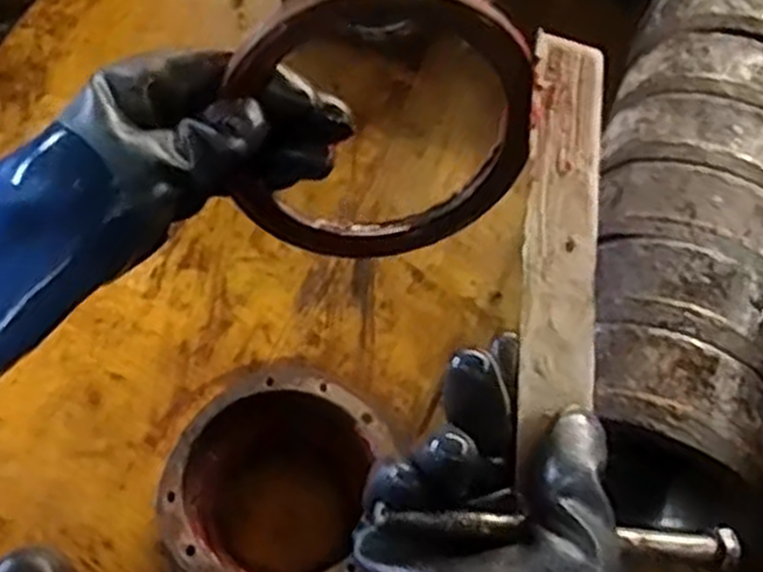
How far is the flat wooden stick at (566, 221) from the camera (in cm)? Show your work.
Edges: (544, 31), (526, 459)
True size ≈ 18.9 cm
Apparent size = √((544 − 526)² + (459 − 31)²) = 428 px
Focal length ≈ 880 px
Distance from the camera = focal length × true size ÷ apparent size = 880 × 18.9 ÷ 428 = 38.9 cm
